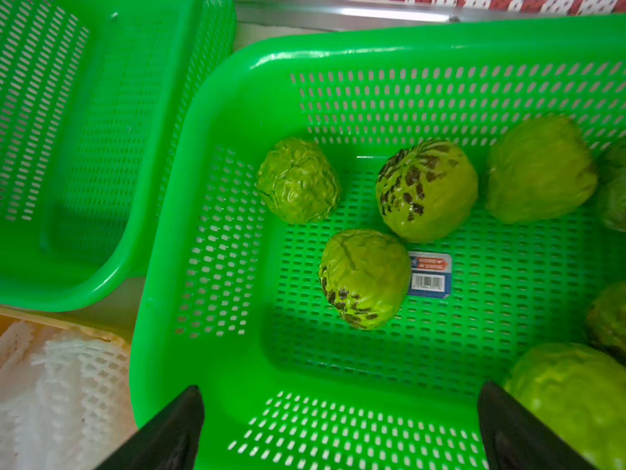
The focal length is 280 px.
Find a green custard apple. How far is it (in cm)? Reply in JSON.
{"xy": [366, 269], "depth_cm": 18.1}
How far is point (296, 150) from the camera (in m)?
0.213
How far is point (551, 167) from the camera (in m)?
0.180
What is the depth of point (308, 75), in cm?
20.0
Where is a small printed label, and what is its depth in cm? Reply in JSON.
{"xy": [430, 283], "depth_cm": 23.2}
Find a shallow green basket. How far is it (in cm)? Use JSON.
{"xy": [341, 411], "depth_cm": 20.6}
